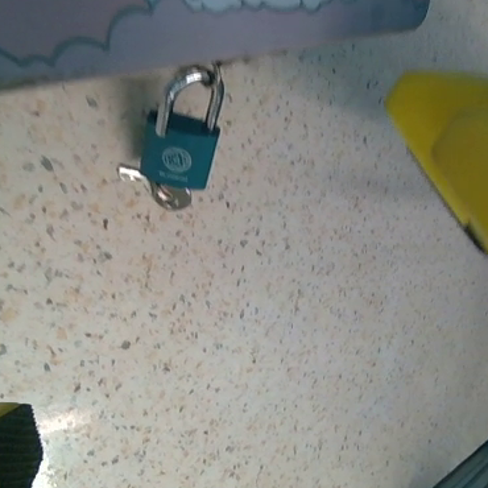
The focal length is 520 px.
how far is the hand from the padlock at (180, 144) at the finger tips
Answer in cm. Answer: 11.2 cm
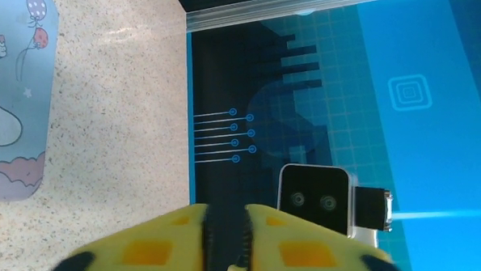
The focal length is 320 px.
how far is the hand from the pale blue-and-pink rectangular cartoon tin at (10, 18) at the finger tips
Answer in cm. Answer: 16.4 cm
